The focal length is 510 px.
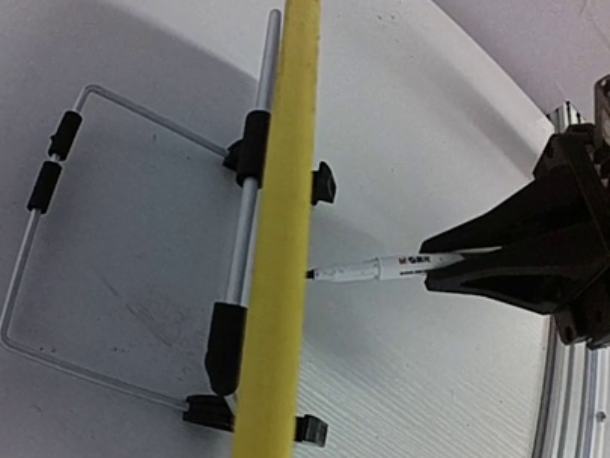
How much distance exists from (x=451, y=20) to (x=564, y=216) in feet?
1.634

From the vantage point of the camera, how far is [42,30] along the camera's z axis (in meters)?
0.281

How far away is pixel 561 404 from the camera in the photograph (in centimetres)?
40.0

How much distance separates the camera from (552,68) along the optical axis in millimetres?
678

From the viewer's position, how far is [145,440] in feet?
0.718

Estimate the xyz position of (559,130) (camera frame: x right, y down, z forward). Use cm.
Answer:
(37.6, -14.9, 68.7)

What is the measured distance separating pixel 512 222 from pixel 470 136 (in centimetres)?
31.3

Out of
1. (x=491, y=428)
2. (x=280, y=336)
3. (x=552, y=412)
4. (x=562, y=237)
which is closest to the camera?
(x=280, y=336)

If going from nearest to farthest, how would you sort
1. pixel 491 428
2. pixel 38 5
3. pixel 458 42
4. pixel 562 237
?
pixel 562 237 → pixel 38 5 → pixel 491 428 → pixel 458 42

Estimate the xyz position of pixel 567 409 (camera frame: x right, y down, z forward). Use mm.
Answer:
(240, 157, 403)

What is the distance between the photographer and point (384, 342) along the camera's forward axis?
0.329m

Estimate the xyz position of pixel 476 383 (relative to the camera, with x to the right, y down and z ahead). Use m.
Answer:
(0.132, 0.115, 0.364)

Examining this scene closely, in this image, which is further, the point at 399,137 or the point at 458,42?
the point at 458,42

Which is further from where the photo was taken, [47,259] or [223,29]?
[223,29]

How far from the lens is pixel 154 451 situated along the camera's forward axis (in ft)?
0.718

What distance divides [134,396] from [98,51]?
215 mm

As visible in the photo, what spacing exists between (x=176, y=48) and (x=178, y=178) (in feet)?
0.357

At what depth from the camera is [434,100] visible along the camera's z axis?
1.664 feet

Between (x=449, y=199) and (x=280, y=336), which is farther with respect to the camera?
(x=449, y=199)

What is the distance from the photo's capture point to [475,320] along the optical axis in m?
0.392

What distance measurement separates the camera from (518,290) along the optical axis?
0.247 m

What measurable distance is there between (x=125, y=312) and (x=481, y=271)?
6.76 inches

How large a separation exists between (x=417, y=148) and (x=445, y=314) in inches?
6.06
